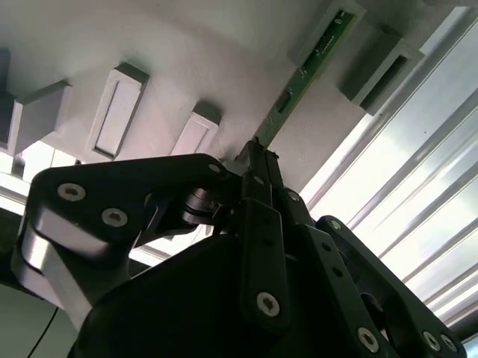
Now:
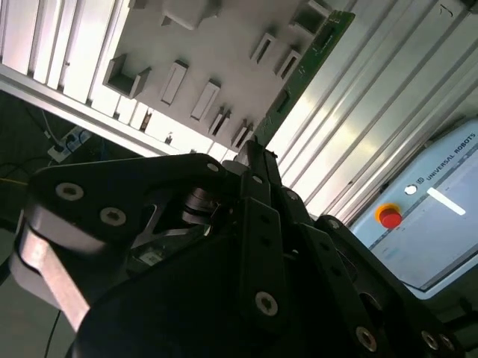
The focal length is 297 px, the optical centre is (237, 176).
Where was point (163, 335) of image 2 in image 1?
on the gripper
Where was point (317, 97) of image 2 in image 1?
[419, 138]
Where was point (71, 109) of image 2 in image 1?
out of view
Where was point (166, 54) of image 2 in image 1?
[98, 49]
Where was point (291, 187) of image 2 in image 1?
hidden
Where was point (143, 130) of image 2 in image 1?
hidden
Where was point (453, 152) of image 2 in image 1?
out of view
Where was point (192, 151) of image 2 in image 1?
hidden
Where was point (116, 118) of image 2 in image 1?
[21, 176]
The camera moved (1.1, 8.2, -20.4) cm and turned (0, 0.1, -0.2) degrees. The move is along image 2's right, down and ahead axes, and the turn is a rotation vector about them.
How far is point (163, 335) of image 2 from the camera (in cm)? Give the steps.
Same point in image 1: it moves with the camera, so can't triangulate
Depth by eye ≈ 5.7 cm
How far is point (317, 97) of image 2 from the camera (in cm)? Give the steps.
Same point in image 1: (419, 138)
Lens distortion: small
With the camera's turn undone = (419, 138) rotated by (0, -0.1, 0.2) degrees = (418, 139)
Parallax in x = 418 - 317 = 101 px
Pixels from centre = 418 - 237 = 181 px
Depth = (focal length * move right - pixels from centre * move ahead) / parallax = (297 * 1.1 - 181 * (-20.4)) / 101 = (326.7 - (-3692.4)) / 101 = 4019.1 / 101 = 39.8 cm
